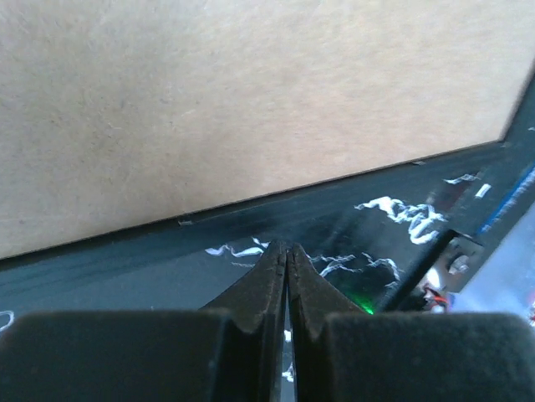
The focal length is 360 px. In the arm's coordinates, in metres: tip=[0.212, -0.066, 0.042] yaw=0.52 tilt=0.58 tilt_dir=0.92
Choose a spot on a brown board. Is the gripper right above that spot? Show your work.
Brown board: pixel (140, 112)
Spot straight below the gripper: (263, 221)
Gap right in the picture ≈ -0.040 m
Gap up in the picture ≈ 0.063 m
Picture right, in the arm's axes = (cos(yaw), sin(yaw)) = (cos(0.52), sin(0.52)) = (0.868, 0.497)
Picture up, in the arm's axes = (-sin(yaw), cos(yaw)) = (-0.497, 0.868)
Move = gap right × picture right + gap up × picture up = -0.040 × (0.868, 0.497) + 0.063 × (-0.497, 0.868) = (-0.066, 0.035) m
New position = tip + move = (0.212, -0.066) + (-0.066, 0.035) = (0.146, -0.031) m
Distance to move = √((-0.066)² + 0.035²) = 0.075 m
Lined up (within 0.02 m)? 0.075 ≥ 0.02, so no
